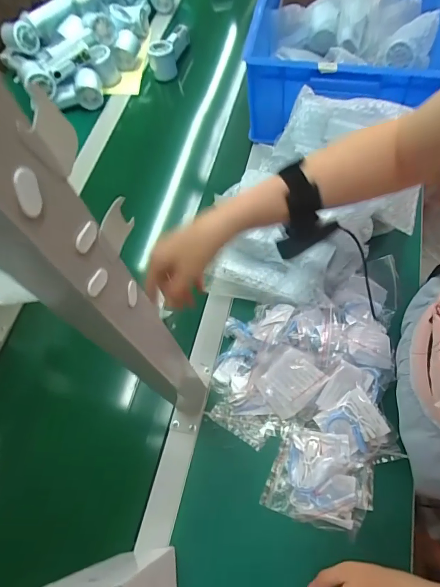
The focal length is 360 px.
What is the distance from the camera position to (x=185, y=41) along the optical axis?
0.866 m

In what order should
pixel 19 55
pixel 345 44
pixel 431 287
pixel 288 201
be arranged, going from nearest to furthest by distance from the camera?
pixel 288 201 → pixel 431 287 → pixel 345 44 → pixel 19 55

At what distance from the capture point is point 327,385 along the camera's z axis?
0.470m

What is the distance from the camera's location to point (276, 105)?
2.266 ft

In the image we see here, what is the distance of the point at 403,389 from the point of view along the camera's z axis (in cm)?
42.2

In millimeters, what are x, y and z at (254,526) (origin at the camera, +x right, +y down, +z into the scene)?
(45, 304, 442)

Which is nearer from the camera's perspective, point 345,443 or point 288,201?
point 288,201

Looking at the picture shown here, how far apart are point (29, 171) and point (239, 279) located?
0.414m

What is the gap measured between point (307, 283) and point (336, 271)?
0.052 m

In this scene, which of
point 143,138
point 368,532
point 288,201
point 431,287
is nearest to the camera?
point 288,201

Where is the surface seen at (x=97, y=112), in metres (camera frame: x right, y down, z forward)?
(-0.266, -0.397, 0.861)

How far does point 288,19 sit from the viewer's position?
2.517 feet

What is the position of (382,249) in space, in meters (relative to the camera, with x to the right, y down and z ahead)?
(0.296, -0.077, 0.634)

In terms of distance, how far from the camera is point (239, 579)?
41.3cm

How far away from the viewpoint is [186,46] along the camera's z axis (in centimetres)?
87.9

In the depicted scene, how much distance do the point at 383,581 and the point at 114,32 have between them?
1.074 meters

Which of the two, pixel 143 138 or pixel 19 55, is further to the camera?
pixel 143 138

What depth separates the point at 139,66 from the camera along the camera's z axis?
897mm

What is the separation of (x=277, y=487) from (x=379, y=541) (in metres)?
0.137

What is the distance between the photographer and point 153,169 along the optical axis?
132.4 centimetres

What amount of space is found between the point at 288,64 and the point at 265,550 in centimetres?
71.6

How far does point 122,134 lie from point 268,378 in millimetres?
965
